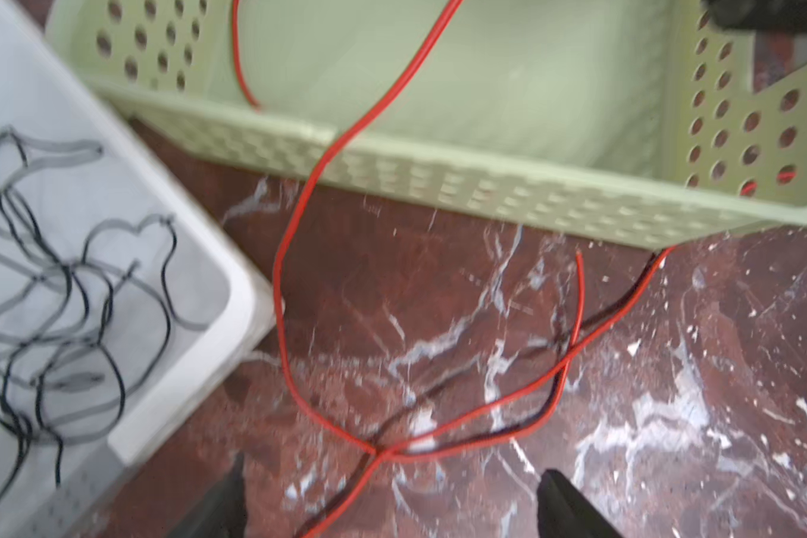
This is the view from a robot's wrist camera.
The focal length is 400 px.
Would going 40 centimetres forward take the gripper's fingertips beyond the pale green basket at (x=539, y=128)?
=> Yes
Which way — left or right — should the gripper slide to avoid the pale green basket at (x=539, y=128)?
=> left
